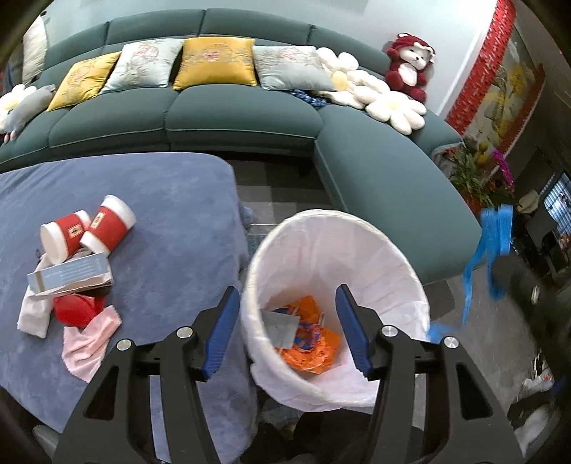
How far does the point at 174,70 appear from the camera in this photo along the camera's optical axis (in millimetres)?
853

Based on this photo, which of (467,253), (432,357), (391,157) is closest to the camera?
(432,357)

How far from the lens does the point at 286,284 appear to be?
40.6cm

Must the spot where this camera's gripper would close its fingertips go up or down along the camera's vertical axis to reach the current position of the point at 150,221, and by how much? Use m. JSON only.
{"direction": "up", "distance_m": 0.051}

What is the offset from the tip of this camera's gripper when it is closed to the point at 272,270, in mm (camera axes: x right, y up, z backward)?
(-20, -24, -200)

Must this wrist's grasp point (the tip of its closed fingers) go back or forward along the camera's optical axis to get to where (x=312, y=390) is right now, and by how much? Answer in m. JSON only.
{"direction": "forward", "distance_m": 0.023}

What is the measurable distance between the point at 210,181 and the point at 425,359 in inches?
17.20

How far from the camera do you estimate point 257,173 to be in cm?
117.0

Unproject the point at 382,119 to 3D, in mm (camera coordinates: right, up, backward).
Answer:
(577, 671, -1104)

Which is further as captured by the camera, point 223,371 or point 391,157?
point 391,157

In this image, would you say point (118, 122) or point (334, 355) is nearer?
point (334, 355)

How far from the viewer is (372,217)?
609 millimetres

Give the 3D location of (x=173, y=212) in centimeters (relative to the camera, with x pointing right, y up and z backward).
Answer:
(-19.5, 3.3, -34.6)

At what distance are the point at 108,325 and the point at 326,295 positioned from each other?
1.248ft

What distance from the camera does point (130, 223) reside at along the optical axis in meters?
0.28

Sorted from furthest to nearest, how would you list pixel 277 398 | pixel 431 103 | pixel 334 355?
pixel 431 103
pixel 334 355
pixel 277 398

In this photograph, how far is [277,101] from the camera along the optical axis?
0.89 meters

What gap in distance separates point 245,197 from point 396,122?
3.297 feet

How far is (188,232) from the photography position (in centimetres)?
33.0

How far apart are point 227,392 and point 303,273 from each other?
9.72 inches

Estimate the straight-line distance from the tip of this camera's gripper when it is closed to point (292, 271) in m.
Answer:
0.26

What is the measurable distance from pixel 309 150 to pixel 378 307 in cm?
84.8

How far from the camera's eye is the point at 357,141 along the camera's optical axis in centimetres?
83.4

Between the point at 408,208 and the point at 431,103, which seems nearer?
the point at 408,208

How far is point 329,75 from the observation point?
3.679ft

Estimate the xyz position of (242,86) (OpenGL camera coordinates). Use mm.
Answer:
(-220, 719, -905)
